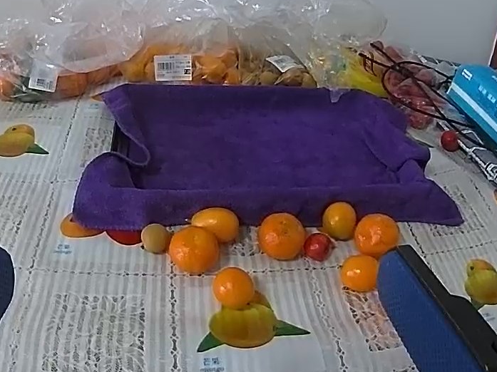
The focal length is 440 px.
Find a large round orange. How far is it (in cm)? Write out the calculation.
Location: (282, 234)
Endpoints: (257, 236), (305, 236)
Span in the image = 305 - 257 = 48 px
Physical span ~ 4.2 cm
Depth = focal length * physical span / span in the image = 440 * 4.2 / 48 = 38.5 cm
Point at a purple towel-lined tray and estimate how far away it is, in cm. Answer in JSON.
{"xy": [258, 154], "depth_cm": 50.0}
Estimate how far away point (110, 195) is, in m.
0.387
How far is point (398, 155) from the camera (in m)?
0.463
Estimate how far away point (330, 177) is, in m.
0.470
